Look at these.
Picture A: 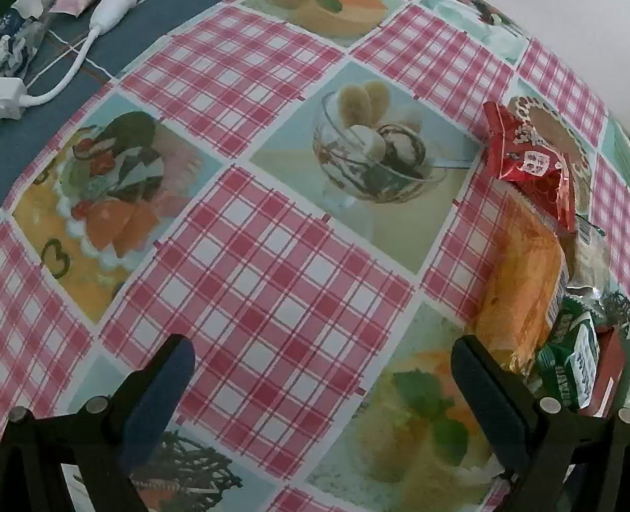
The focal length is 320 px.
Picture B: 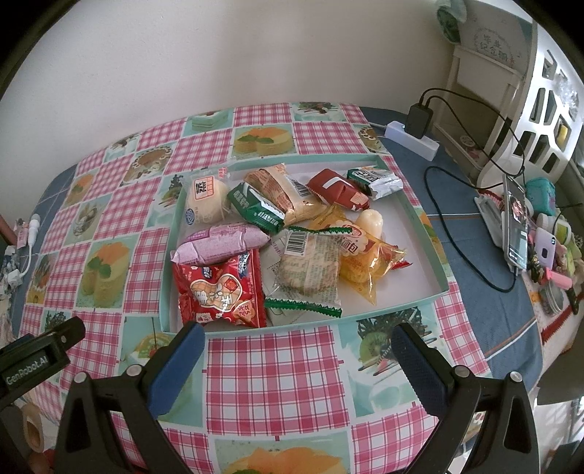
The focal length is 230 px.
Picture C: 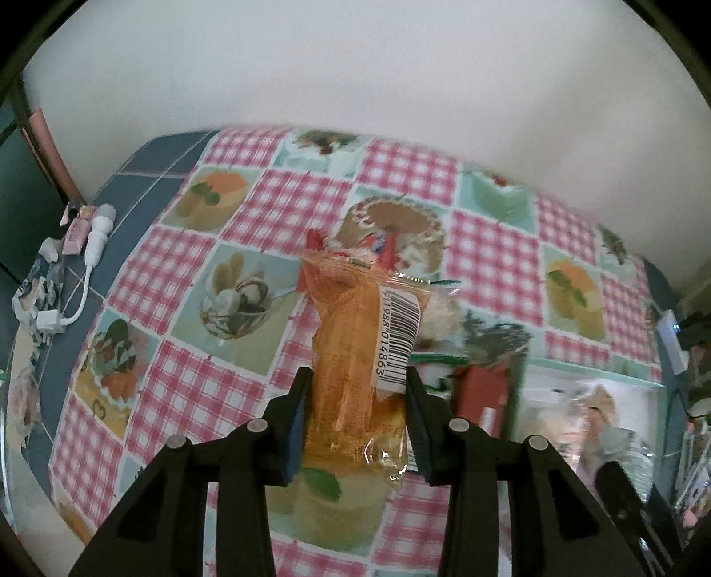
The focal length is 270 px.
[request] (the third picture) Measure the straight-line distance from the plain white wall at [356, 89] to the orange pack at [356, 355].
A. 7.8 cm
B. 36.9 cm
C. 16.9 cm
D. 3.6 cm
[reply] B. 36.9 cm
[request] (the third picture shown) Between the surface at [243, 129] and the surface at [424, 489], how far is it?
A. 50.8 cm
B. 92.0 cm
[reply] A. 50.8 cm
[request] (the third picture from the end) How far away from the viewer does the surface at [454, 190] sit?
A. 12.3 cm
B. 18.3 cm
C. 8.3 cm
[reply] B. 18.3 cm
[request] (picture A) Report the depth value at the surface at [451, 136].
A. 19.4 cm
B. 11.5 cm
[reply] A. 19.4 cm
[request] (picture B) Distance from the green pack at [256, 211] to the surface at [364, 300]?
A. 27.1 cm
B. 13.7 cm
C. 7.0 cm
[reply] B. 13.7 cm
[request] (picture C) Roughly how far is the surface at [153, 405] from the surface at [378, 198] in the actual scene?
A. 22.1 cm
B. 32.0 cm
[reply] B. 32.0 cm
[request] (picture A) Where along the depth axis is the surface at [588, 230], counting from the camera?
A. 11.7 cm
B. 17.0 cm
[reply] B. 17.0 cm
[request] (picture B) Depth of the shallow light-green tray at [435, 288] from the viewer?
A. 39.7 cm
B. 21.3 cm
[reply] B. 21.3 cm
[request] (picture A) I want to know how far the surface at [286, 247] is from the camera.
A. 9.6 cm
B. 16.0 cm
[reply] B. 16.0 cm
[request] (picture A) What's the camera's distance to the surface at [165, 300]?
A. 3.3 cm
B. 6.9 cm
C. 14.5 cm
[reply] C. 14.5 cm
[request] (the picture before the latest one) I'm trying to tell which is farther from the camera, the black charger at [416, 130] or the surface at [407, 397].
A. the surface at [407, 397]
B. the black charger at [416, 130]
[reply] B. the black charger at [416, 130]
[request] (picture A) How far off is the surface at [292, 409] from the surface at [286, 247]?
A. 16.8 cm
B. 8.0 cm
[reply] B. 8.0 cm
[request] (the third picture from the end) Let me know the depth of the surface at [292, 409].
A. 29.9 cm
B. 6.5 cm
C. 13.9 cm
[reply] C. 13.9 cm
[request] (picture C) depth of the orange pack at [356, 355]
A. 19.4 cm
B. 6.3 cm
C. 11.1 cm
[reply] C. 11.1 cm
